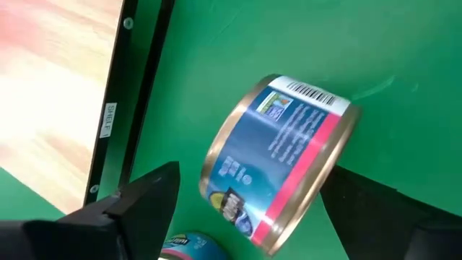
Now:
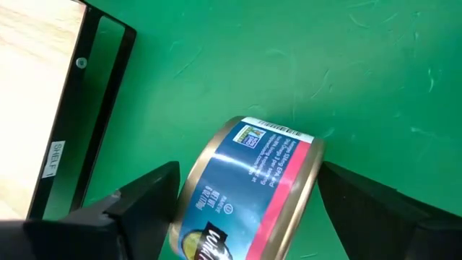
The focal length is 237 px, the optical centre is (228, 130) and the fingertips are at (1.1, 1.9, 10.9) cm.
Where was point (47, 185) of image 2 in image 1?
[103, 145]
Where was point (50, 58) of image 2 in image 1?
[99, 21]
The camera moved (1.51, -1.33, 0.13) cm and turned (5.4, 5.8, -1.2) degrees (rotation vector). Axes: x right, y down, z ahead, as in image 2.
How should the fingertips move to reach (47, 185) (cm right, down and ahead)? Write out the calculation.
In image 1: (103, 145)
Lens distortion: small, but the shift is too small to rely on once the turn is undone
Estimated depth: about 16.2 cm
Right of the camera: about -12.6 cm
Down from the camera: about 3.8 cm
From the fingertips = (right, down, depth) - fingertips = (-12.6, 3.8, 16.2) - (1.1, 1.9, 10.9) = (-13.7, 1.9, 5.3) cm
Between the fingers? no
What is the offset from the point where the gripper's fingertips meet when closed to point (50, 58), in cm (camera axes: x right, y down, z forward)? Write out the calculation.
In image 1: (99, 21)
Lens distortion: small
Without the rotation = (99, 21) rotated by (-5.4, -5.8, 1.2) degrees = (74, 38)
Parallax in x = 74 - 50 = 24 px
Pixels from centre = 74 - 228 = -154 px
Depth = (focal length * move right - pixels from centre * move ahead) / parallax = (237 * 1.51 - (-154) * 0.13) / 24 = (357.87 - (-20.02)) / 24 = 377.89 / 24 = 15.7 cm
Right of the camera: about -12.0 cm
Down from the camera: about -4.9 cm
From the fingertips = (right, down, depth) - fingertips = (-12.0, -4.9, 15.7) - (1.1, 1.9, 10.9) = (-13.1, -6.8, 4.8) cm
Between the fingers? no
